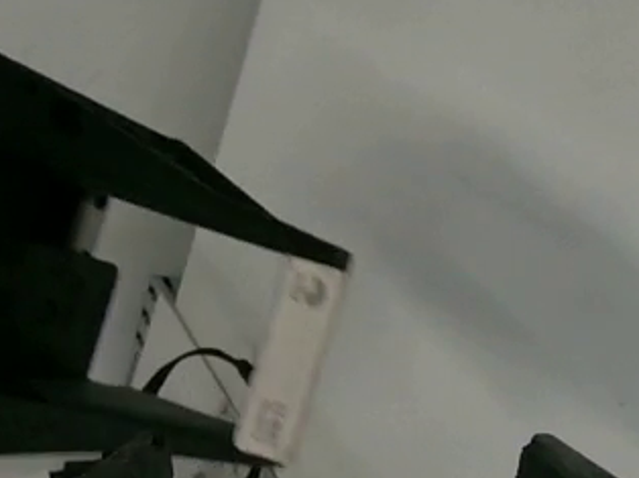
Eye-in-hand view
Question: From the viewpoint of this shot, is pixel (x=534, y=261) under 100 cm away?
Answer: yes

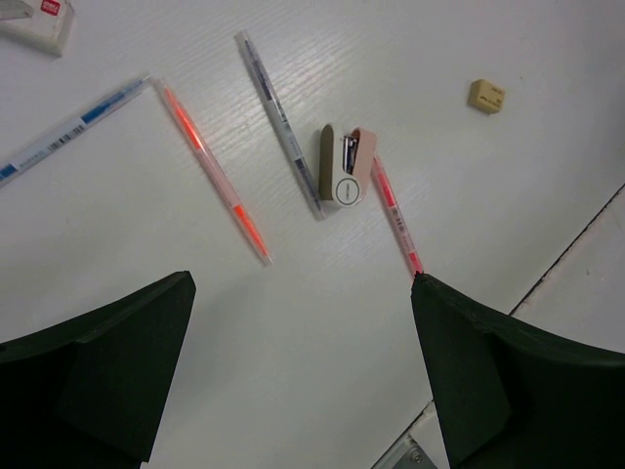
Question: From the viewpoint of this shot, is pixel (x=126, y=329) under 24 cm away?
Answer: yes

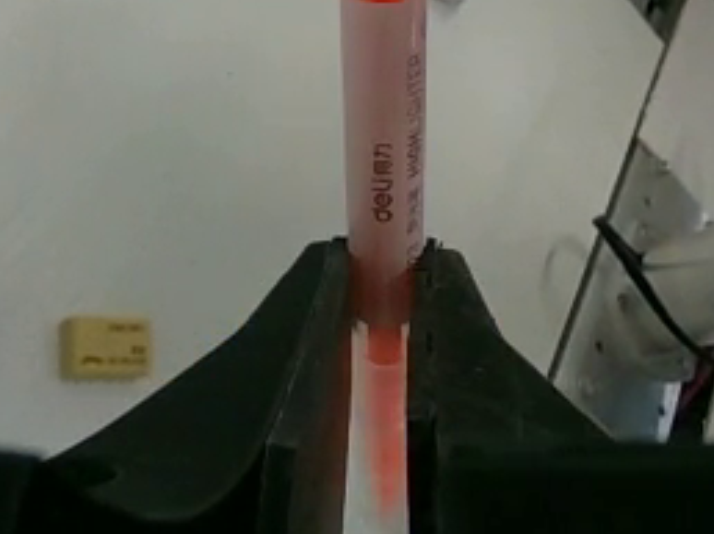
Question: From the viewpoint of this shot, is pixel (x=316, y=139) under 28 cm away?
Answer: no

